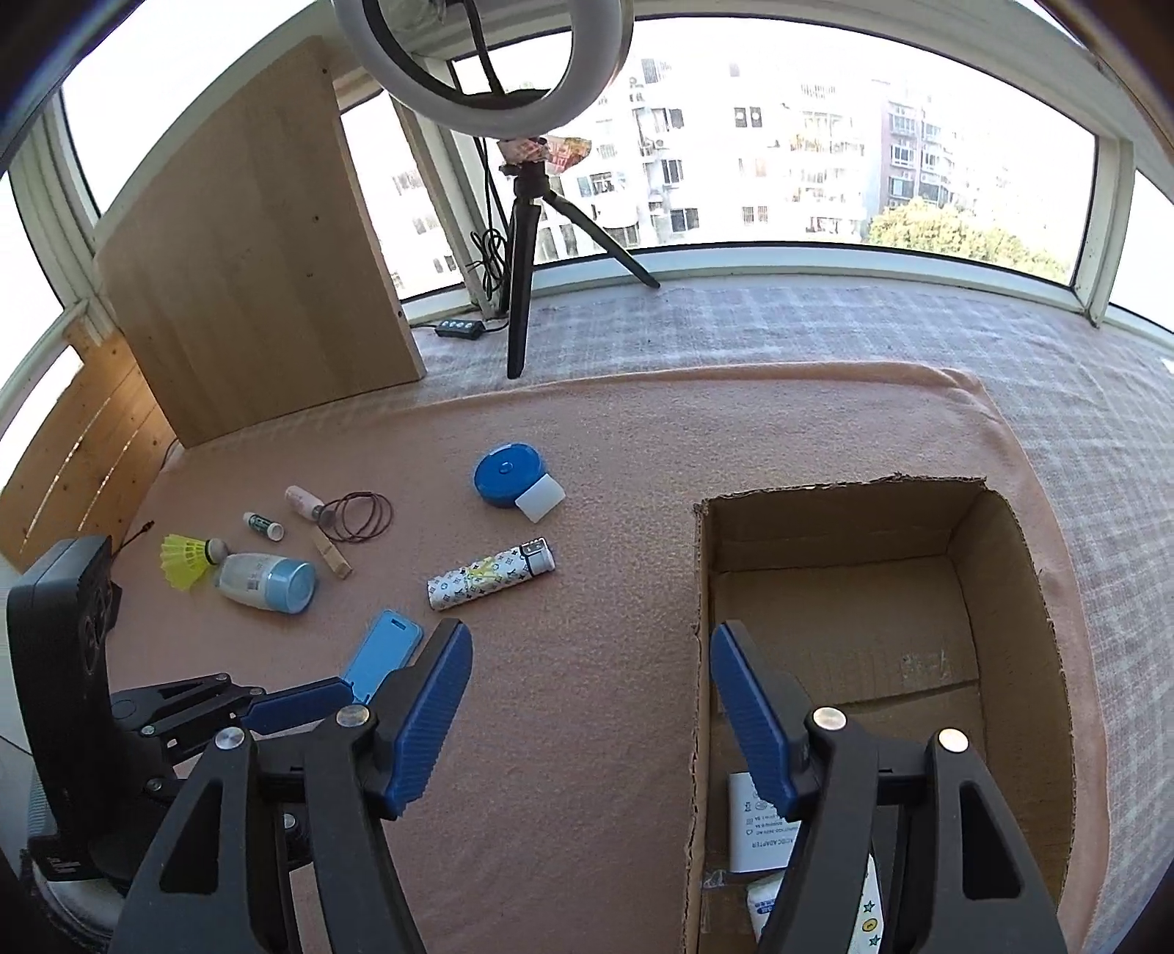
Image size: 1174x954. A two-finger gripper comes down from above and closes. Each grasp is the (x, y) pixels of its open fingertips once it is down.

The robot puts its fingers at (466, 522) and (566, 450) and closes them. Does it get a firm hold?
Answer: Yes

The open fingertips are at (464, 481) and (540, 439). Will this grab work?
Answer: No

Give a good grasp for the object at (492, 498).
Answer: [[475, 514], [561, 462]]

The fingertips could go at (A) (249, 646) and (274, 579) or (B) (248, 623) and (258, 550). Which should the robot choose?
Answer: B

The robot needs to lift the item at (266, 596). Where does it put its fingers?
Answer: [[259, 638], [289, 542]]

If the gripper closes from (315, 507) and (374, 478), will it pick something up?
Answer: No

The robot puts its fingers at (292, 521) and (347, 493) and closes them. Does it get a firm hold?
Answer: Yes

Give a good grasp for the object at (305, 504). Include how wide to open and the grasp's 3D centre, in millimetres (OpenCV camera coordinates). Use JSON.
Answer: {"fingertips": [[303, 540], [351, 517]], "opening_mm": 55, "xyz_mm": [-218, 16, 332]}

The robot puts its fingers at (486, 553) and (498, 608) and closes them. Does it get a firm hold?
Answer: Yes

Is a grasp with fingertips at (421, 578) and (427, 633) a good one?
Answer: No

